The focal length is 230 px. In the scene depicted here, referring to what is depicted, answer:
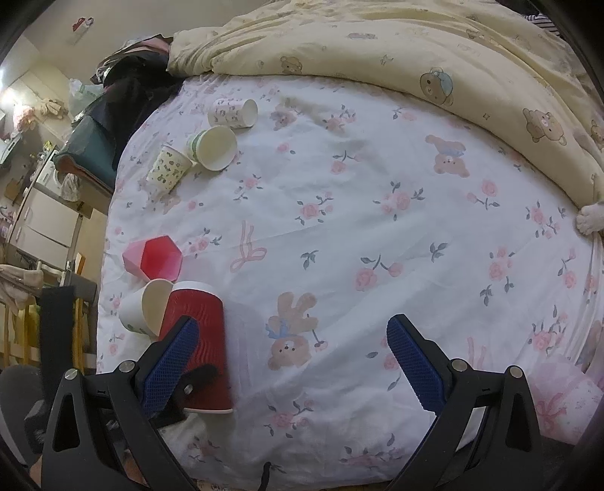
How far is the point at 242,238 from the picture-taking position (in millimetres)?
282

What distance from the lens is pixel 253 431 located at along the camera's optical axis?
17.7 centimetres

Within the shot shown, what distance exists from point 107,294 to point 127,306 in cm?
16.7

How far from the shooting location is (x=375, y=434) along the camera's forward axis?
14.0cm

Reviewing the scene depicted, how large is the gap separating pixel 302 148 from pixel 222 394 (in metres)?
0.317

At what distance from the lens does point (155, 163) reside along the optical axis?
0.340 meters

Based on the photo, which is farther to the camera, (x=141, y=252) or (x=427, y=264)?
(x=141, y=252)

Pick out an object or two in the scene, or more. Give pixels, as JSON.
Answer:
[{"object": "yellow bear quilt", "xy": [434, 57]}]

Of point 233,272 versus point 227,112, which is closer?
point 233,272

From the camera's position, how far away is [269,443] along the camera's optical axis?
16.6 centimetres

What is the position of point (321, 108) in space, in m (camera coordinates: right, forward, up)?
(0.044, 0.314, 0.224)

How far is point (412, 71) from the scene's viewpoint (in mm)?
214

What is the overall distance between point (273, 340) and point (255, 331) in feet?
0.076

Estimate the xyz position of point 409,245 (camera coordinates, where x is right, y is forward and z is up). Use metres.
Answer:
(0.113, 0.205, 0.005)

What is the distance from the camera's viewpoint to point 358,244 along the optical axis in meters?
0.228

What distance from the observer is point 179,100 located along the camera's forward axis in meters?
0.569

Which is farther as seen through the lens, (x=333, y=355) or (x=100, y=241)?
(x=100, y=241)

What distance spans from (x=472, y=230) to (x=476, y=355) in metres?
0.119
